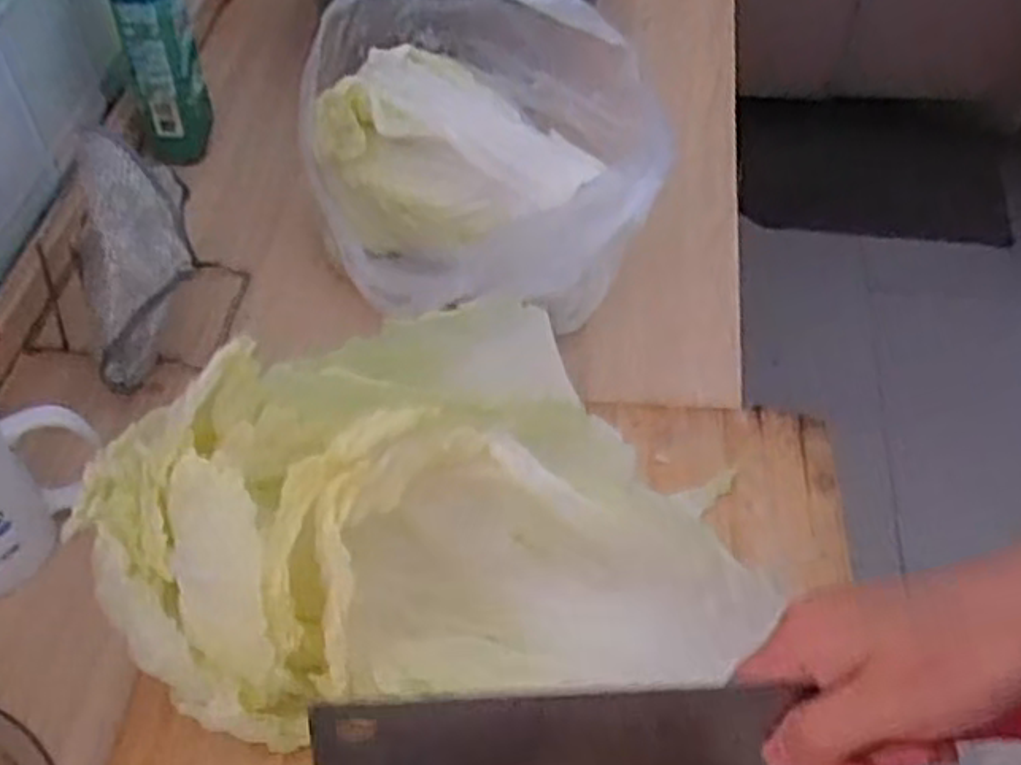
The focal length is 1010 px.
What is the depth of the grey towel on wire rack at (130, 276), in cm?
63.7
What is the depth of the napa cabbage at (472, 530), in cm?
45.9
